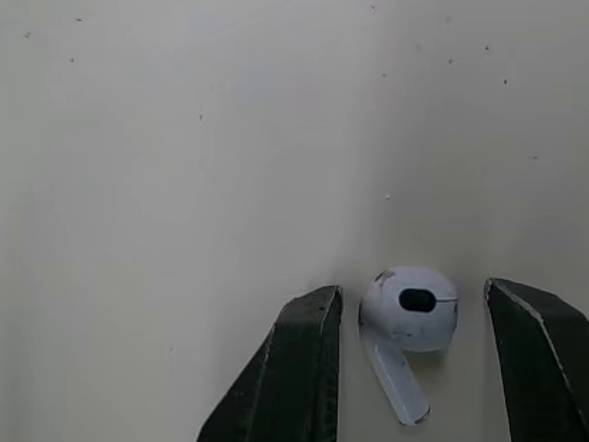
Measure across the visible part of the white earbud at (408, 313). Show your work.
Physical span ≈ 2.3 cm
Opposite edges: (384, 389), (422, 269)
Apparent span = sqrt((422 - 384)^2 + (389 - 269)^2) = 126 px
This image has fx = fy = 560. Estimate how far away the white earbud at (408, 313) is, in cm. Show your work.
Depth = focal length * physical span / apparent span = 560 * 2.3 / 126 = 10.2 cm
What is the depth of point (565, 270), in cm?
10.3
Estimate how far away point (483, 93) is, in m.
0.099
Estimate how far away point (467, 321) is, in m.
0.103
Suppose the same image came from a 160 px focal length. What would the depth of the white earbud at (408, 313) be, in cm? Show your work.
Depth = focal length * physical span / apparent span = 160 * 2.3 / 126 = 2.9 cm
